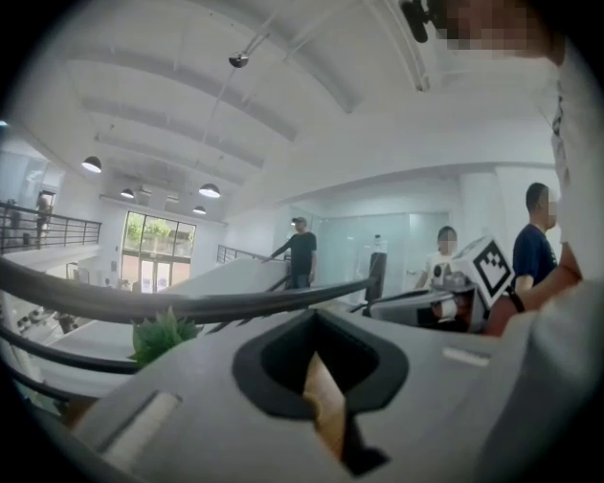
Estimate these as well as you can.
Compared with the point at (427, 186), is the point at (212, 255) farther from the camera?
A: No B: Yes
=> B
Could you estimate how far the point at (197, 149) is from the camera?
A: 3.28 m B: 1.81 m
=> A
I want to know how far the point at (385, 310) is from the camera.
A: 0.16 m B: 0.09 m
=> A
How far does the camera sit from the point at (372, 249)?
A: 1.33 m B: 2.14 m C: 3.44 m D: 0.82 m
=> C
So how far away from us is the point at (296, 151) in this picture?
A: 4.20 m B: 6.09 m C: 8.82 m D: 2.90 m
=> D
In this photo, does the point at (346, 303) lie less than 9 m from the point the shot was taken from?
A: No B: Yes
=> B
